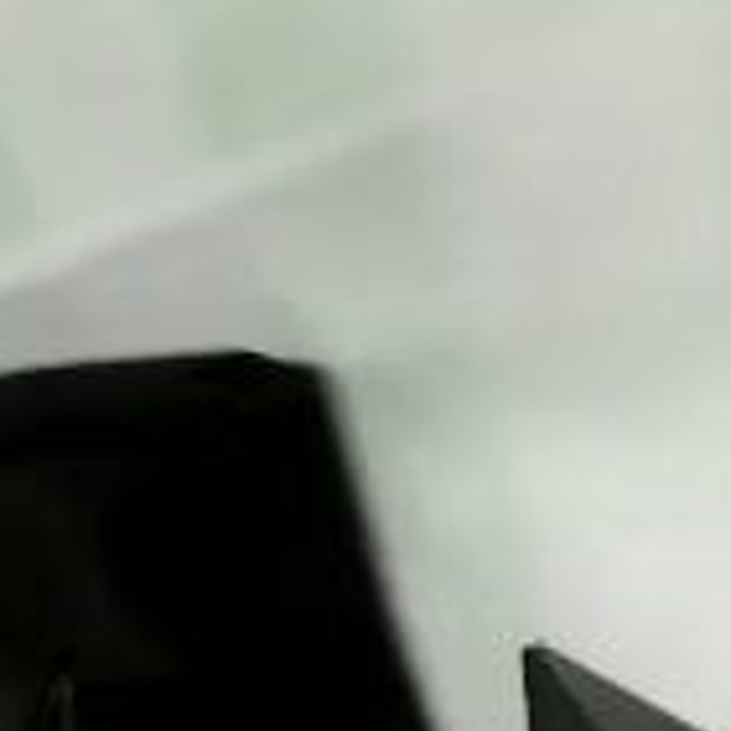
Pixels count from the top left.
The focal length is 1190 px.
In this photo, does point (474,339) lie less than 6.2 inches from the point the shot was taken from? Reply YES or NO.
NO
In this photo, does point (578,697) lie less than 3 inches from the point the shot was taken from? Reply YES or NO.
NO
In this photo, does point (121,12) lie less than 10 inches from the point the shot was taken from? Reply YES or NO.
YES
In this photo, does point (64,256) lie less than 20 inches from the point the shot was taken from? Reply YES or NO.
YES
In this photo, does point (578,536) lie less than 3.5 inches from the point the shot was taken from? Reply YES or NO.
NO
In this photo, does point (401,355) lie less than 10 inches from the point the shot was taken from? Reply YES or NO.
YES
